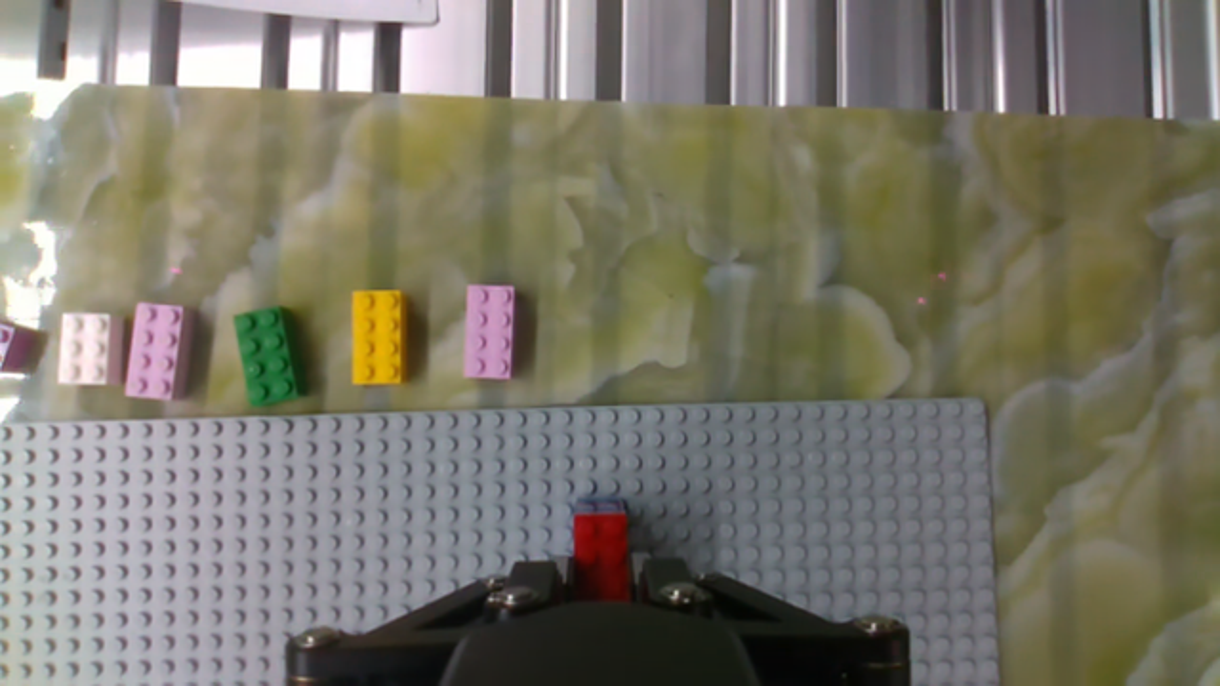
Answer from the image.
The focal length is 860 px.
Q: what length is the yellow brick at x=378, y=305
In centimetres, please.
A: 3.1 cm
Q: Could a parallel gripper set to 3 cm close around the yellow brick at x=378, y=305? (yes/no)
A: Yes
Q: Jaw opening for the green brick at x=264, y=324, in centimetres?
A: 1.8 cm
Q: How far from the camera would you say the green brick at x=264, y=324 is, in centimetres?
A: 28.9 cm
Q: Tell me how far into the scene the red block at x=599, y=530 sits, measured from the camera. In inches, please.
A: 9.0 in
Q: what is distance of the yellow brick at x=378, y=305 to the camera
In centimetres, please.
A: 29.1 cm
